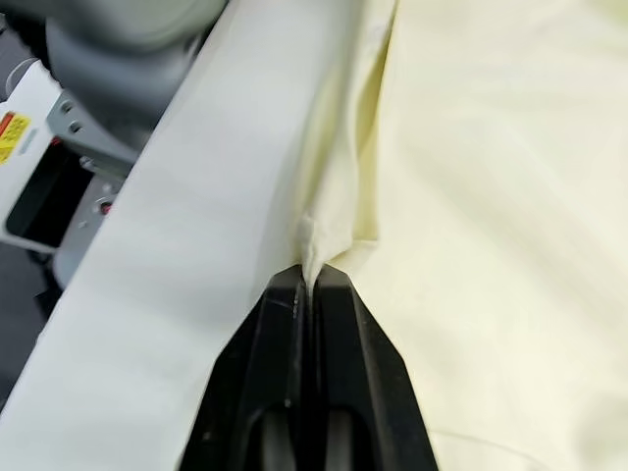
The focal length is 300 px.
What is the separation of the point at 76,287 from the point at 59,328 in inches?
0.56

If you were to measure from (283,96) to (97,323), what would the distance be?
113mm

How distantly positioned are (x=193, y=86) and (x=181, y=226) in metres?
0.062

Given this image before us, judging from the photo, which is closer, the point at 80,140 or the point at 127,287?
the point at 127,287

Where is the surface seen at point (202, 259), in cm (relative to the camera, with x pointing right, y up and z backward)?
(-4.1, -0.3, -11.1)

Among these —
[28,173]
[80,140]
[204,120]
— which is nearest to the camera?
[204,120]

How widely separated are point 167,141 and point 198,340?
3.09 inches

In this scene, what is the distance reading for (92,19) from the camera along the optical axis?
9.1 cm

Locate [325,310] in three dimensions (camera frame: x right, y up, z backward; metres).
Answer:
(0.003, -0.013, -0.068)

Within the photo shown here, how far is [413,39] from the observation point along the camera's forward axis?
13.1cm

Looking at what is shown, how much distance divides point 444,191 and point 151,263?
11.8cm

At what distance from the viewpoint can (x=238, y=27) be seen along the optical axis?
13.7 cm

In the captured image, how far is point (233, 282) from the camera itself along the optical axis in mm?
110

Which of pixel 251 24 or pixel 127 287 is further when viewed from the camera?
pixel 251 24

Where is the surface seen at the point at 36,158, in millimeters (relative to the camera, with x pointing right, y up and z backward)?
(-505, 171, -539)

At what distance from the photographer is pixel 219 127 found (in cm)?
12.4

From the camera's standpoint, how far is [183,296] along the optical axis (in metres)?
0.107

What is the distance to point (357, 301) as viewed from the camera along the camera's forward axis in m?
0.071

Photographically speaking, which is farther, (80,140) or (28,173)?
(28,173)

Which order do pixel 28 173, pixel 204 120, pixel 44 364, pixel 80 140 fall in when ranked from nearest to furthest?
pixel 44 364, pixel 204 120, pixel 80 140, pixel 28 173

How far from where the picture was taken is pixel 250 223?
0.377 feet

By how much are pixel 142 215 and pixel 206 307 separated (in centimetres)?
4.2

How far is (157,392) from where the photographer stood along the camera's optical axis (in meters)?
0.099
